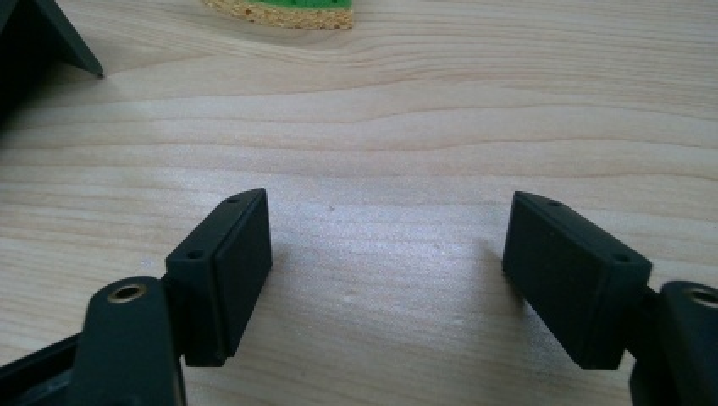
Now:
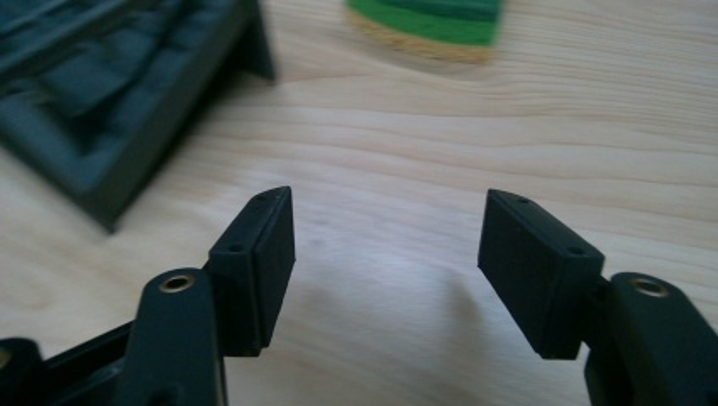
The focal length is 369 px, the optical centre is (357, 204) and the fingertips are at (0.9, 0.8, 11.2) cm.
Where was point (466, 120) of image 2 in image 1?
[326, 95]
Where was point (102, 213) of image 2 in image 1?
out of view
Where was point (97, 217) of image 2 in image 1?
out of view
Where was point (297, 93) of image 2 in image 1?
[130, 85]
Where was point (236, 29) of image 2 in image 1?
[9, 10]
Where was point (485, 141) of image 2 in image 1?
[347, 116]
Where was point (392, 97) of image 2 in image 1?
[241, 77]
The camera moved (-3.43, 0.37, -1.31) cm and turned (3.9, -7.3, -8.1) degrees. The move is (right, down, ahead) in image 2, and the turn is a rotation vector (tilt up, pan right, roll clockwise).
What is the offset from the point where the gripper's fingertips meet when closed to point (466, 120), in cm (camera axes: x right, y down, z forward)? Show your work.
In image 1: (326, 95)
Lens distortion: small
Without the rotation = (326, 95) rotated by (-3.9, 7.3, 8.1) degrees = (387, 122)
Shift in x = 387 − 466 = -79 px
Pixels from centre = 387 − 357 = 30 px
Depth = (focal length × move right − pixels from centre × move ahead) ÷ shift = (369 × (-3.43) − 30 × (-1.31)) ÷ (-79) = (-1265.67 − (-39.3)) ÷ (-79) = -1226.37 ÷ (-79) = 15.5 cm
Right of the camera = (x − centre x) × depth ÷ focal length = (466 − 357) × 15.5 ÷ 369 = 4.6 cm
Down from the camera = (y − centre y) × depth ÷ focal length = (120 − 204) × 15.5 ÷ 369 = -3.5 cm
Offset = (right, down, depth) − fingertips = (4.6, -3.5, 15.5) − (0.9, 0.8, 11.2) = (3.7, -4.3, 4.3) cm
Between the fingers? no
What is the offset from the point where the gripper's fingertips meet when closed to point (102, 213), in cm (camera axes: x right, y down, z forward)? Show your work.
In image 1: out of view, so can't triangulate
Estimated depth ≈ 12.2 cm
Right of the camera = (x − centre x) × depth ÷ focal length = (102 − 357) × 12.2 ÷ 369 = -8.4 cm
Down from the camera = (y − centre y) × depth ÷ focal length = (213 − 204) × 12.2 ÷ 369 = 0.3 cm
Offset = (right, down, depth) − fingertips = (-8.4, 0.3, 12.2) − (0.9, 0.8, 11.2) = (-9.3, -0.5, 1.0) cm
Between the fingers? no
